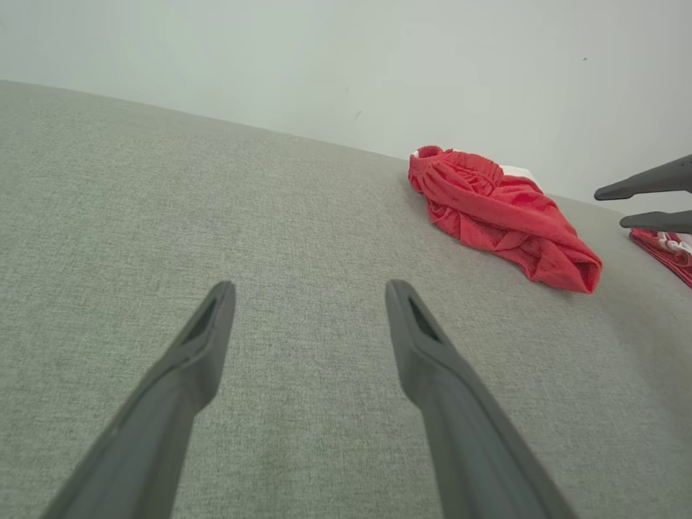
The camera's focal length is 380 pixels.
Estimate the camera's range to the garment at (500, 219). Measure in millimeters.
The depth of the garment at (500, 219) is 302 mm.
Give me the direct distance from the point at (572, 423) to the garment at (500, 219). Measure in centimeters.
The 3D distance between the point at (572, 423) and the garment at (500, 219) comes to 14.9 cm.
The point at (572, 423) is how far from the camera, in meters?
The point at (572, 423) sits 0.218 m from the camera.
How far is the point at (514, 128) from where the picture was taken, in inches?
Measured from the camera, the point at (514, 128) is 30.1 in away.
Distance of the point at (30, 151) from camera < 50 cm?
Yes
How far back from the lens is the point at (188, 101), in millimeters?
Relative to the camera, the point at (188, 101) sits at a depth of 614 mm.
